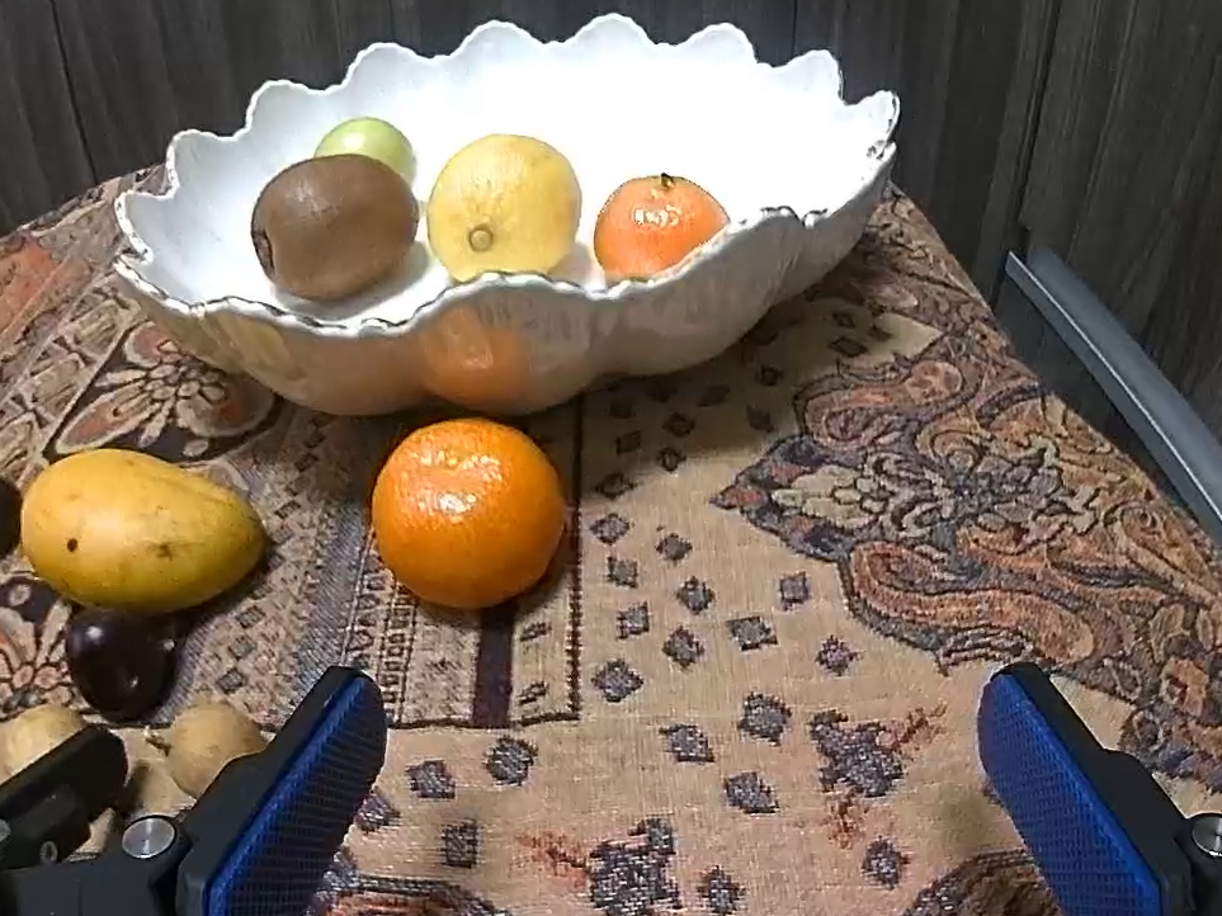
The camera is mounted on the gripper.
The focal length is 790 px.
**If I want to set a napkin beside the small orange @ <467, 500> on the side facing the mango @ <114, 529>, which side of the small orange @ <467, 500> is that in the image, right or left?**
Left.

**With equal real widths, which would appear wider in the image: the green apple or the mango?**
The mango.

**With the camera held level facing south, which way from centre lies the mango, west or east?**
East.

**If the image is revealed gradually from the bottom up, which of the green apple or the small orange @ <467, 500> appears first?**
The small orange.

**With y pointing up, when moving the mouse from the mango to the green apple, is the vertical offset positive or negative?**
Positive.

